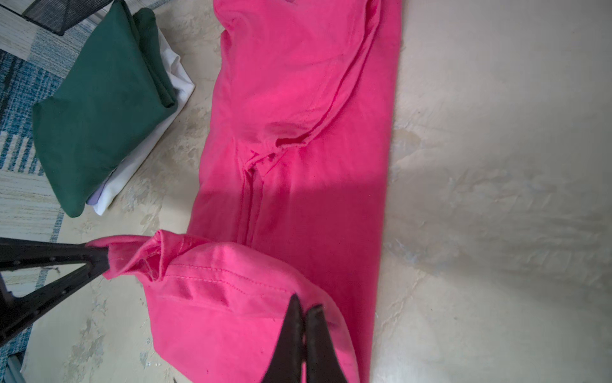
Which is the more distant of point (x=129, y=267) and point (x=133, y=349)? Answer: point (x=133, y=349)
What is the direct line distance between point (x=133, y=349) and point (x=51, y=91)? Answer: approx. 55.0 cm
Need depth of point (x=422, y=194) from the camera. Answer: approx. 15.8 cm
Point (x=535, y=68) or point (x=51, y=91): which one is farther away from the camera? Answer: point (x=51, y=91)
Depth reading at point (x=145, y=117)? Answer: approx. 27.3 cm
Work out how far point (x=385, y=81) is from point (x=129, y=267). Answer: approx. 25.5 cm
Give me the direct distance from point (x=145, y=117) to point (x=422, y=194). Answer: approx. 32.4 cm
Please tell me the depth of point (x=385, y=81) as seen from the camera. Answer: approx. 18.2 cm
